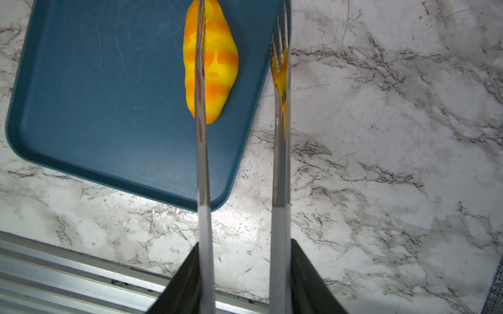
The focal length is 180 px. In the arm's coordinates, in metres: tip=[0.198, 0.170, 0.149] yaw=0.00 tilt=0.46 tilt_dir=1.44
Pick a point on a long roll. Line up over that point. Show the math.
Long roll: pixel (217, 68)
Going straight down, the gripper lands at: (239, 192)
Gap right in the image ≈ -0.025 m
Gap up in the image ≈ 0.133 m
Image right, in the arm's axes = (cos(yaw), sin(yaw)) = (cos(0.00), sin(0.00)) = (1.000, 0.000)
Image up, in the arm's axes = (-sin(yaw), cos(yaw)) = (0.000, 1.000)
Move = gap right × image right + gap up × image up = -0.025 × (1.000, 0.000) + 0.133 × (0.000, 1.000) = (-0.025, 0.133) m
New position = tip + move = (0.198, 0.170) + (-0.025, 0.133) = (0.173, 0.303) m
Length of the move = √((-0.025)² + 0.133²) = 0.135 m
Lined up already (within 0.02 m)? 0.135 ≥ 0.02, so no
